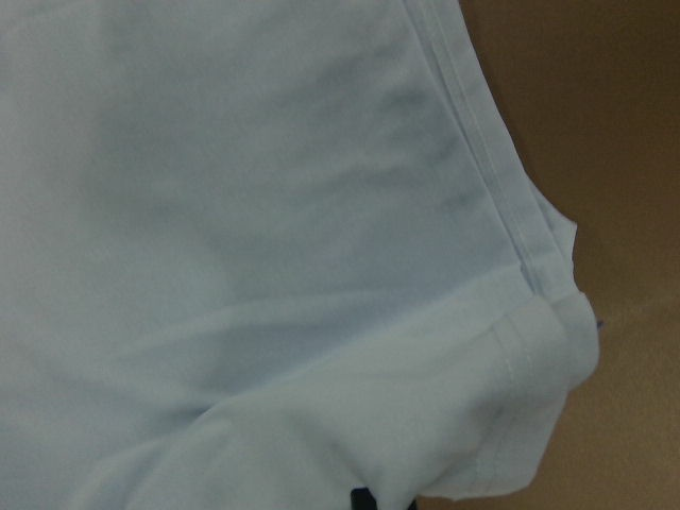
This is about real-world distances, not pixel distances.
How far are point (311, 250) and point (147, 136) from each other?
0.340ft

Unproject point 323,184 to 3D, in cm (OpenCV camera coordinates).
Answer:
(-0.9, -3.4, 24.1)

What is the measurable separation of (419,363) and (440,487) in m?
0.048

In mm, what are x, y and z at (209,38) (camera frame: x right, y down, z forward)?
(-66, -107, 245)

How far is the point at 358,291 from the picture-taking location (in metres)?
0.238

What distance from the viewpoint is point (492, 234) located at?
0.236m

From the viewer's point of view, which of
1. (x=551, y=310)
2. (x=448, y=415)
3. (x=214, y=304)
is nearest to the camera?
(x=448, y=415)

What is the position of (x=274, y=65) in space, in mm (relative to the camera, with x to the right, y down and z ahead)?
(-33, -93, 242)

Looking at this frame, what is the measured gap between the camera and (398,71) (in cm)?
23.8

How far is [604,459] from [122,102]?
0.992 feet

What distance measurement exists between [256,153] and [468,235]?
112 mm

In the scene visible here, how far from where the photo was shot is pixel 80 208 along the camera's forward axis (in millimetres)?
256

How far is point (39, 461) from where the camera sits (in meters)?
0.256

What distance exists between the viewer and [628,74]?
0.226m

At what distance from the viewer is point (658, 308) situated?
23.5cm

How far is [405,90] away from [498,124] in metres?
0.048

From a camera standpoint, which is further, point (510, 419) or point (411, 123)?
point (411, 123)

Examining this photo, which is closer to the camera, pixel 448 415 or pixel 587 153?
pixel 448 415

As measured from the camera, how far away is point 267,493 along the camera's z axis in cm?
21.3

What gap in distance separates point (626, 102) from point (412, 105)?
98mm

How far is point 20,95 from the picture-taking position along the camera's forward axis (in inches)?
9.92

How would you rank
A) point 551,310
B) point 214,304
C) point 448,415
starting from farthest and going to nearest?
point 214,304, point 551,310, point 448,415

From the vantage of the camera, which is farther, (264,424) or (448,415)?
(264,424)
